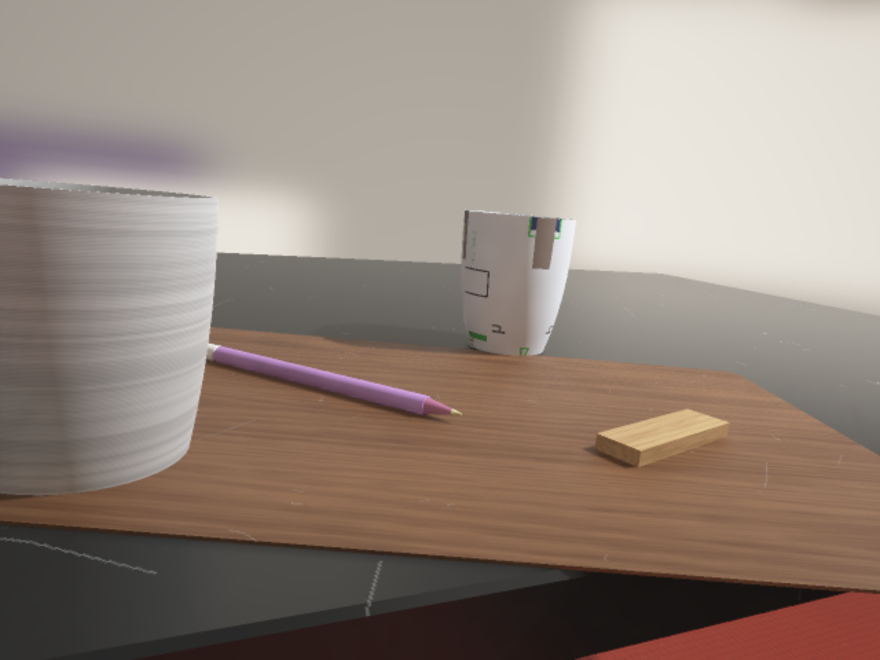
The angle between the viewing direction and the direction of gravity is 79°.
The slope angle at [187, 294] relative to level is 86°.
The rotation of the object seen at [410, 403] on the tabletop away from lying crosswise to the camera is 27°.
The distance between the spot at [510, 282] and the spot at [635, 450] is 162 mm.
